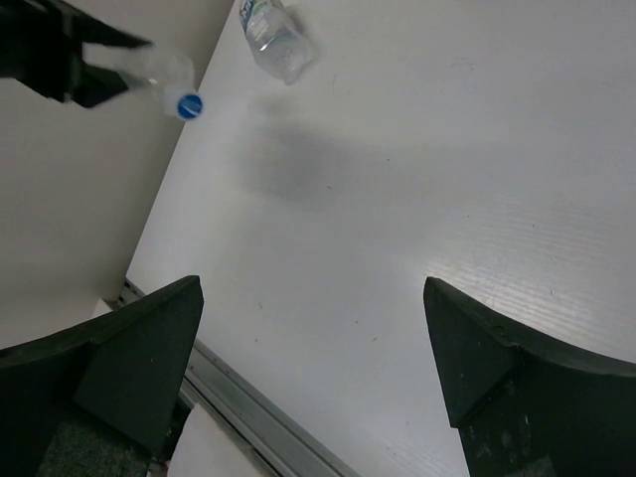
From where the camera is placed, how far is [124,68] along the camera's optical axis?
37.6cm

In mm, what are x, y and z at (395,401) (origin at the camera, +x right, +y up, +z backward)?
(57, -139, -324)

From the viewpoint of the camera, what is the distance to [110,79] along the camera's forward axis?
1.208 feet

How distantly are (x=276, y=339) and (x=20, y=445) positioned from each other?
0.38 m

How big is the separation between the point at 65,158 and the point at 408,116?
592 mm

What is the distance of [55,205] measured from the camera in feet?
2.18

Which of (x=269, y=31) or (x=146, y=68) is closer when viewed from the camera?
(x=146, y=68)

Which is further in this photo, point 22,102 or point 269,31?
point 22,102

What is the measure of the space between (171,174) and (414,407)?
0.60 meters

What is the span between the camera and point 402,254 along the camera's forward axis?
359 millimetres

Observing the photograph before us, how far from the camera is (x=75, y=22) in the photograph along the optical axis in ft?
1.04

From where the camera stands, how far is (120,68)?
0.38 meters

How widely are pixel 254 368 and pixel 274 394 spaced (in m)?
0.04

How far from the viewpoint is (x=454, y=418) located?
0.369 feet

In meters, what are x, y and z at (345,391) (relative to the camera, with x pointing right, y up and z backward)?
(0.017, -0.143, -0.357)

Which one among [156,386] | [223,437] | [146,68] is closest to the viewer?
[156,386]

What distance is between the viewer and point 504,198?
0.31 meters
